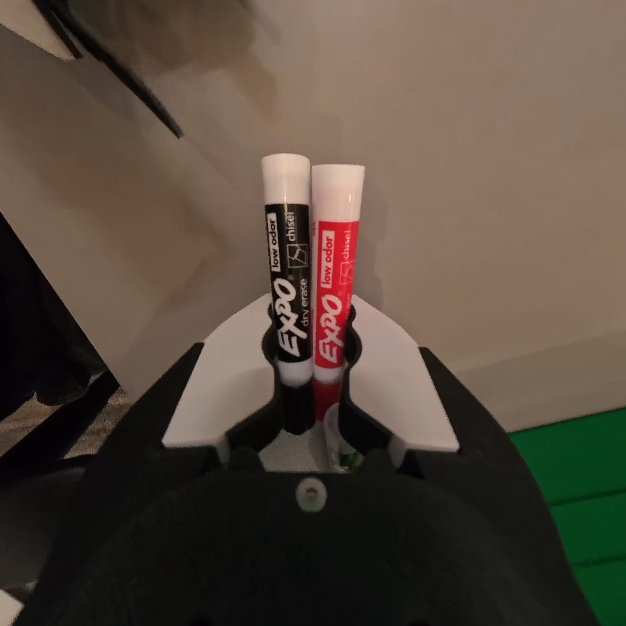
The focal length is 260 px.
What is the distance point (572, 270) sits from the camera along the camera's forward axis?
145 millimetres

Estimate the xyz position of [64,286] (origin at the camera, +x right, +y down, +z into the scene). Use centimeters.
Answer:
(-14.3, -1.6, 15.2)

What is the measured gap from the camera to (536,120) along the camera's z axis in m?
0.118

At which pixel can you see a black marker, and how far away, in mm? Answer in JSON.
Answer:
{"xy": [288, 271], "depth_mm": 104}

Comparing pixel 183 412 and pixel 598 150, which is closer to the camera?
pixel 183 412

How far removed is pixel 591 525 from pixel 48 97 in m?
0.327

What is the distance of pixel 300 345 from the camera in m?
0.113

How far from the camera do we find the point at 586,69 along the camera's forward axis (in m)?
0.111

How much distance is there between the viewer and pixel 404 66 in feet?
0.365

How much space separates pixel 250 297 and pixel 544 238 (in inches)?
6.39

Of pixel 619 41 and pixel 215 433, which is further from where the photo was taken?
pixel 619 41

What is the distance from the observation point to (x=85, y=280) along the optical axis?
0.150 meters

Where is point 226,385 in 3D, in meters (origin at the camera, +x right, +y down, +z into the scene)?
(-0.026, 0.022, 0.078)

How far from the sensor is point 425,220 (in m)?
0.136

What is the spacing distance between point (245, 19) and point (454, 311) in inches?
6.67

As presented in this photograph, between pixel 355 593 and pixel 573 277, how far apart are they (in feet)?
0.612

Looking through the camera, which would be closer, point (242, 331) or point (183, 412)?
point (183, 412)

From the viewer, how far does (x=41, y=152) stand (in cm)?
12.5
